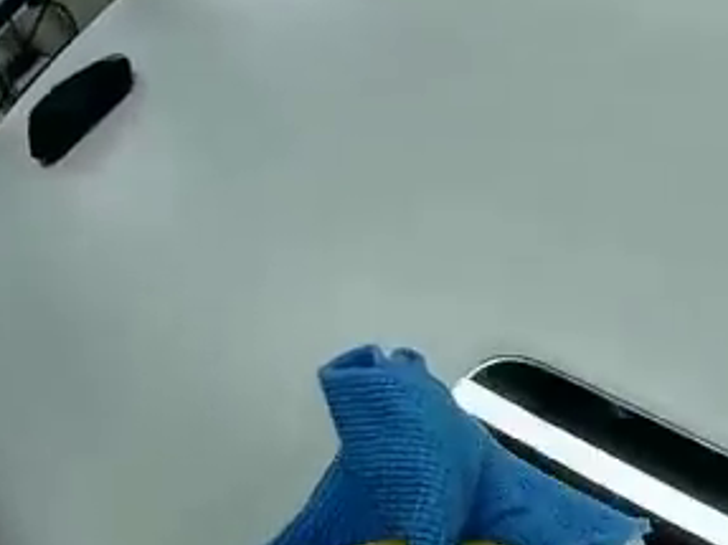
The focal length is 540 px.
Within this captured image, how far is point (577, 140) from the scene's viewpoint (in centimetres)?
18.4

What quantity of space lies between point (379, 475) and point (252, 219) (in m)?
0.146

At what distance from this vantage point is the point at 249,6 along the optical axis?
1.168 ft

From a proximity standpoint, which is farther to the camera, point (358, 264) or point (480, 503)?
point (358, 264)

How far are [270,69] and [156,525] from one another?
240 millimetres

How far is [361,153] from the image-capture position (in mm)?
220

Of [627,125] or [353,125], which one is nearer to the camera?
[627,125]

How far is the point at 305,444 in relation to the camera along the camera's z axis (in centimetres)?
16.1

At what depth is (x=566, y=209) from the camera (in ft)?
0.560

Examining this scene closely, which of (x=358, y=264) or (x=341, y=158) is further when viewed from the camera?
(x=341, y=158)

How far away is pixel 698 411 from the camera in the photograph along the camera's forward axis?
12.1 centimetres

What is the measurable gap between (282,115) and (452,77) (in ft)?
0.280

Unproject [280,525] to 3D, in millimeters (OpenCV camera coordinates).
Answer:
(-27, 77, 149)

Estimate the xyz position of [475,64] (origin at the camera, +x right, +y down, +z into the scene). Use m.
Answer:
(0.049, -0.095, 0.226)

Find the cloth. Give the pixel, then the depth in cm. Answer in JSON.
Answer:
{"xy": [402, 460], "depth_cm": 10.1}

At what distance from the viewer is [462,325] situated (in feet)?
0.533

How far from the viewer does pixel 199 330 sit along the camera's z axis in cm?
20.3

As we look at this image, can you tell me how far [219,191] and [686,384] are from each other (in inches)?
8.15
